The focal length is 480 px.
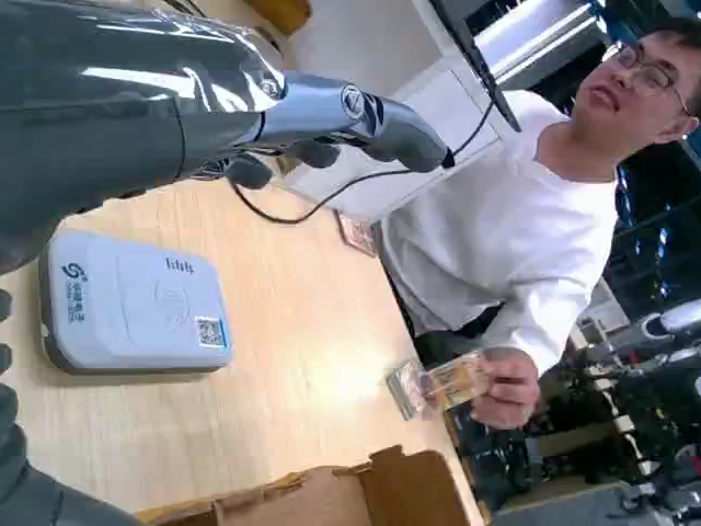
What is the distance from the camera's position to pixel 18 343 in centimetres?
22.5

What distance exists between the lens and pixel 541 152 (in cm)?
79.0

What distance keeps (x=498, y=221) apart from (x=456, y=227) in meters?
0.074

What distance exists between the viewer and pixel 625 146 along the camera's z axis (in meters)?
0.726

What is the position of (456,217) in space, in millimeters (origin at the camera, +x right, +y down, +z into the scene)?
(180, -78, 833)

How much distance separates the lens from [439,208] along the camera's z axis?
33.67 inches

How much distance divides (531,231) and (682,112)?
0.248m

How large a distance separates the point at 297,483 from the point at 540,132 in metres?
0.735

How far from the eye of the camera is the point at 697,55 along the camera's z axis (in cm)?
64.8

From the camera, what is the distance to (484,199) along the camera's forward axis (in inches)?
31.77

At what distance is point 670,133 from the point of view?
27.59 inches

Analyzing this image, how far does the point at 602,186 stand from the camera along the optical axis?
2.524 ft

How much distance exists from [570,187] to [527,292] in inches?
6.89

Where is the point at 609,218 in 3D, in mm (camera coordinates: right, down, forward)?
(407, -70, 774)
